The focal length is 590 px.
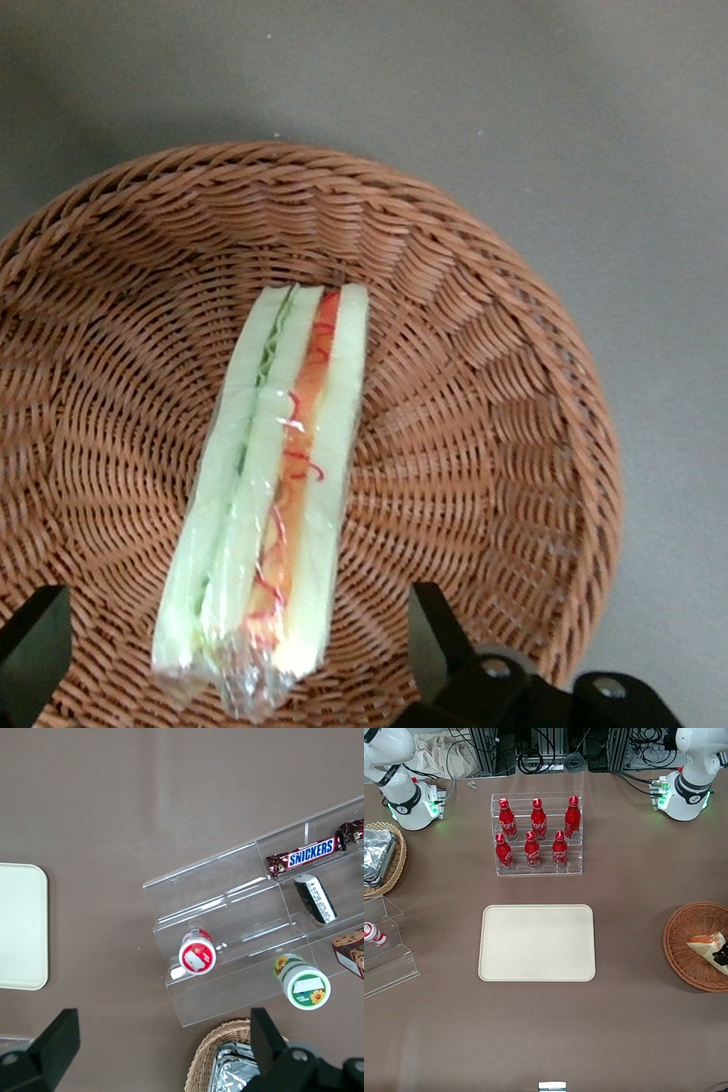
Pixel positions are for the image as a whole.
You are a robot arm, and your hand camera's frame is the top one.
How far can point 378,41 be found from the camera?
26.5 centimetres

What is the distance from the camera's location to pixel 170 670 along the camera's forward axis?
16.0 cm

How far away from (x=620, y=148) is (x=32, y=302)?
0.872 ft

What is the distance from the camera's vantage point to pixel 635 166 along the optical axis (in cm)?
27.0

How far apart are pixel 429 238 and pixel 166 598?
0.505ft

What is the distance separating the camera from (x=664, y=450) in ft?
0.942

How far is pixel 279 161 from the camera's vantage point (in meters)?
0.220

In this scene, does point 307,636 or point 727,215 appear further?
point 727,215

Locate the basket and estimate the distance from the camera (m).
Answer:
(59, 379), 0.274 m

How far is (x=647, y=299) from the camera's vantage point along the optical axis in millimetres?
278

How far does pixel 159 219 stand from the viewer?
0.783 ft

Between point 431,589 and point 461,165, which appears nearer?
point 431,589

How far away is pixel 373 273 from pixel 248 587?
148mm

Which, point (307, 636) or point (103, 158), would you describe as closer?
point (307, 636)

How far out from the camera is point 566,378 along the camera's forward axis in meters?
0.224

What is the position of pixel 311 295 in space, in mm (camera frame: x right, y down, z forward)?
(-22, -29, 244)

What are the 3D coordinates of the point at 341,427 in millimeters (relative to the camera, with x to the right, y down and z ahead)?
(-8, 22, 204)

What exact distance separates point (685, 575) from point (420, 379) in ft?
0.537
